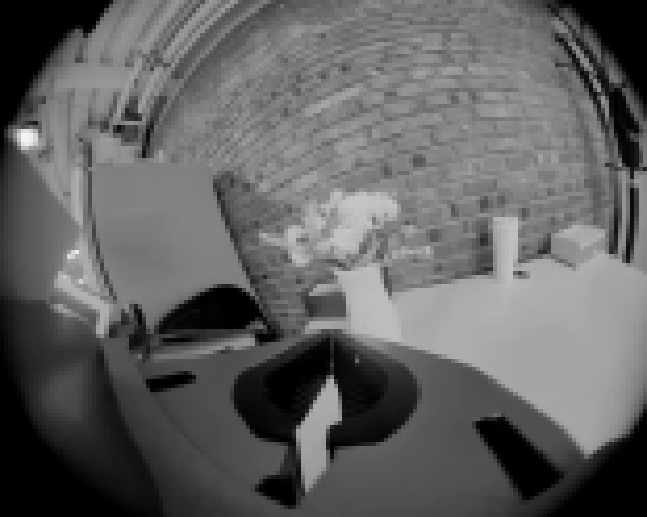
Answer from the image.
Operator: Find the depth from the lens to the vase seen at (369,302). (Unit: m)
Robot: 0.221
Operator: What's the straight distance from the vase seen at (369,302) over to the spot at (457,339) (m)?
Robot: 0.250
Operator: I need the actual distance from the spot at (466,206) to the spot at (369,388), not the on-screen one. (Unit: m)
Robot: 0.550
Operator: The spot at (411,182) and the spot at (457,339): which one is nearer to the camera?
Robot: spot at (457,339)
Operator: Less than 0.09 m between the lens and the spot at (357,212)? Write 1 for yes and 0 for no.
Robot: 0
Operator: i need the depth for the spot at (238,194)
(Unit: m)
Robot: 0.599
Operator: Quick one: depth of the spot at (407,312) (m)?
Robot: 0.398
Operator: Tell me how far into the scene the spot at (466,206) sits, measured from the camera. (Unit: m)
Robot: 0.362
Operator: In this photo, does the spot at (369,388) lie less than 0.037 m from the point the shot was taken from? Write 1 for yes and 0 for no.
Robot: 0
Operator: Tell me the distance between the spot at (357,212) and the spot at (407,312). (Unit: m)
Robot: 0.353
